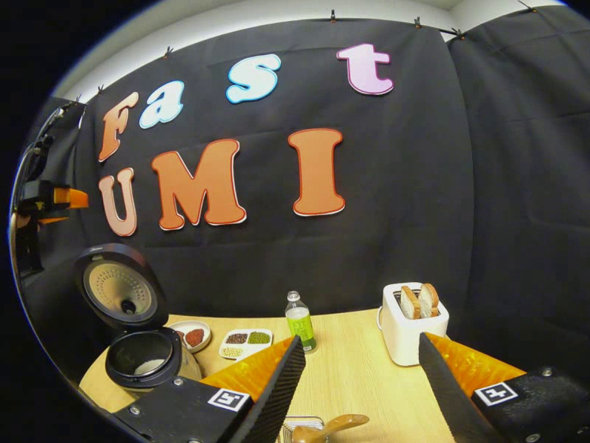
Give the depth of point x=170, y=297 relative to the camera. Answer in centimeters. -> around 86.0 centimeters
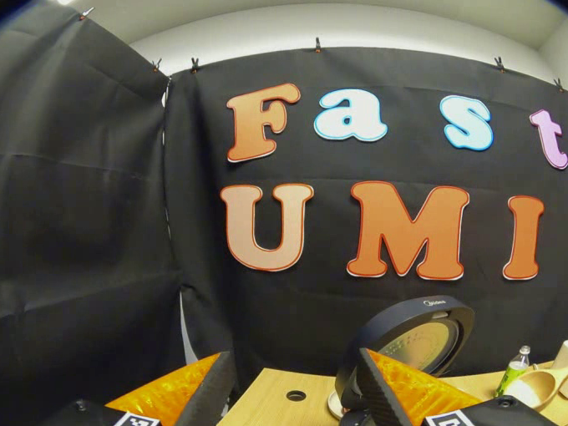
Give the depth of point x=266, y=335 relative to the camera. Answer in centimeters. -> around 87.7 centimeters
